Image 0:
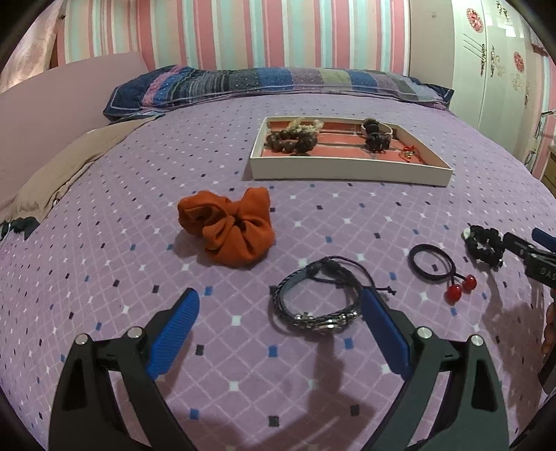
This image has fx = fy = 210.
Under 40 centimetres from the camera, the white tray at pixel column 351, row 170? yes
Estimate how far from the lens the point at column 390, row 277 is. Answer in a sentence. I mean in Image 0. The depth is 16.9 centimetres.
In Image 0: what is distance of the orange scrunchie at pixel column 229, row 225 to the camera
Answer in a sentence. It's 17.8 centimetres away.
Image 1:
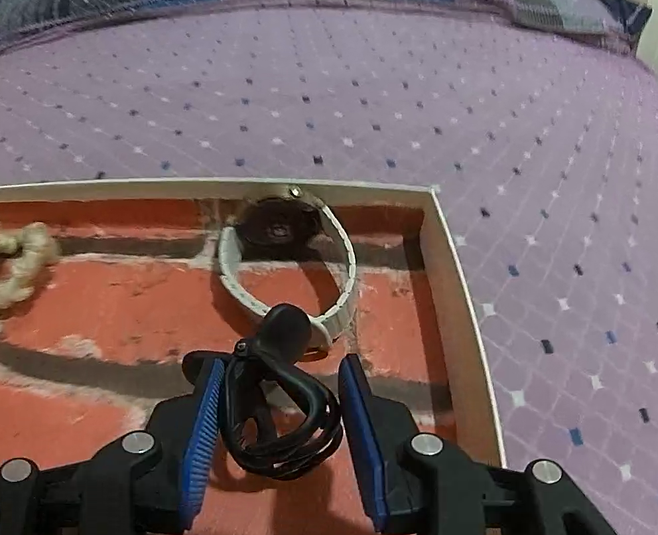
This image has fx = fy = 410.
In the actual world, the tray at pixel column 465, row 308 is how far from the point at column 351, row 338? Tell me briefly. Around 5.4 centimetres.
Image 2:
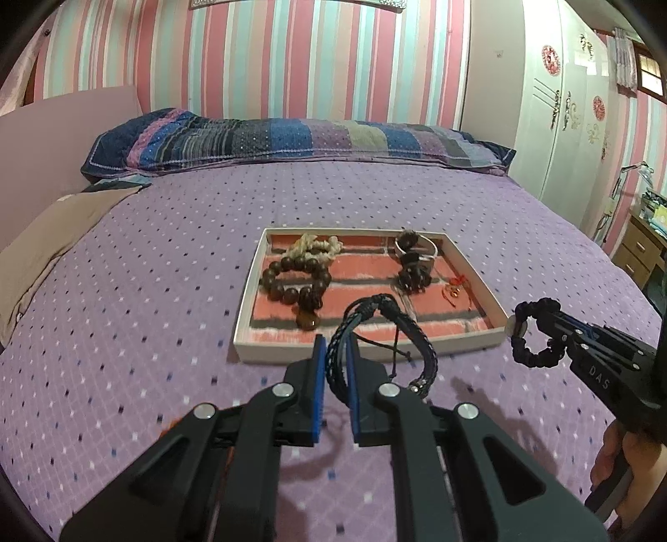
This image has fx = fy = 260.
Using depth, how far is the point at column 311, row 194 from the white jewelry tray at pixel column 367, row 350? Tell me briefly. 49.4 centimetres or so.
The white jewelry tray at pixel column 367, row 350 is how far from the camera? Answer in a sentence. That's 25.3 centimetres.
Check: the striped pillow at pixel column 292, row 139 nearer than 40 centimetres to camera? no
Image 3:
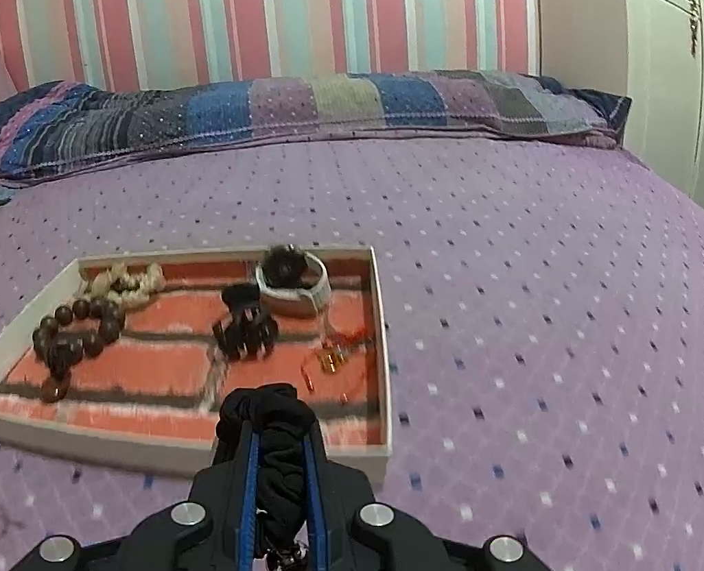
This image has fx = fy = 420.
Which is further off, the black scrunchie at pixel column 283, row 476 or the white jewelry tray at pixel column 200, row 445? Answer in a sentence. The white jewelry tray is the farther one.
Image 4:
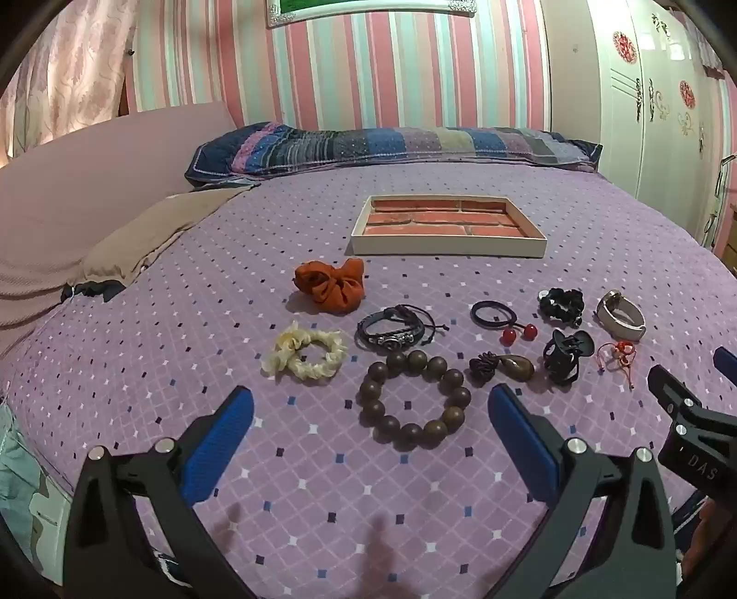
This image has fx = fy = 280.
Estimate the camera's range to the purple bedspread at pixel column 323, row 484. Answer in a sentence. That's 19.1 centimetres.
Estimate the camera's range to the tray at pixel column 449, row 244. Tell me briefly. Maybe 43.5 centimetres.
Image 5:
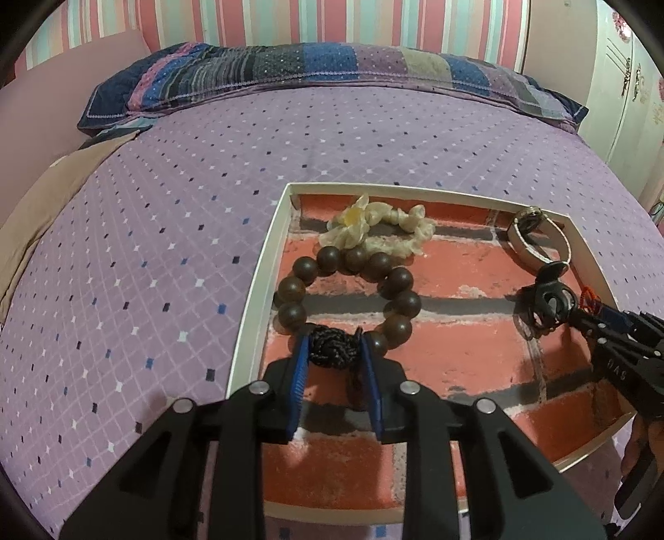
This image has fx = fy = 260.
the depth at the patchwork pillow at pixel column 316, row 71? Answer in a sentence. It's about 60.6 centimetres away.
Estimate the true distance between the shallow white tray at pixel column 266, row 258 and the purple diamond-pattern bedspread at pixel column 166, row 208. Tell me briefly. ~20.1 centimetres
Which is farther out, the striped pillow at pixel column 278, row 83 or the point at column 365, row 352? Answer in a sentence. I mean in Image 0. It would be the striped pillow at pixel column 278, row 83.
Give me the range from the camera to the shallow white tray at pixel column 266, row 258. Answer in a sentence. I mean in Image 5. I'd say 17.2 centimetres.
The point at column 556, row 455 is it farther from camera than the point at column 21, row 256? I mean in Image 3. no
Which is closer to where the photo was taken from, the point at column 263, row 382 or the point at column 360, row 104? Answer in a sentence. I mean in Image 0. Pretty sure it's the point at column 263, row 382.
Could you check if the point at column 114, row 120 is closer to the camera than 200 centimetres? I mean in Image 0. yes
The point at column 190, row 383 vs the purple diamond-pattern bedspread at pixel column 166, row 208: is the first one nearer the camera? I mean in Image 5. yes
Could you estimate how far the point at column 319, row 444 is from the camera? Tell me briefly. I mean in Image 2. Roughly 18.8 centimetres from the viewpoint.
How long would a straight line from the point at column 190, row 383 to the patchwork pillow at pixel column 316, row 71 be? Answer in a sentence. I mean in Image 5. I'd say 83.4 centimetres.
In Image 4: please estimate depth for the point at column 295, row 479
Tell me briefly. About 19.3 centimetres from the camera.
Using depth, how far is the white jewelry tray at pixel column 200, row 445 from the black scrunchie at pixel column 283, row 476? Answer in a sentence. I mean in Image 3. I'd say 13.5 centimetres.
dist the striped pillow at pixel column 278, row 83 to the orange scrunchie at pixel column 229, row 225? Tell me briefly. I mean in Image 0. 104.4 centimetres
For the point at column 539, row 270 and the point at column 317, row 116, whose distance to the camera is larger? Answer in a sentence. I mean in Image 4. The point at column 317, row 116 lies farther out.
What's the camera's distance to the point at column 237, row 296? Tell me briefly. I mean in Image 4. Depth: 39.5 centimetres.
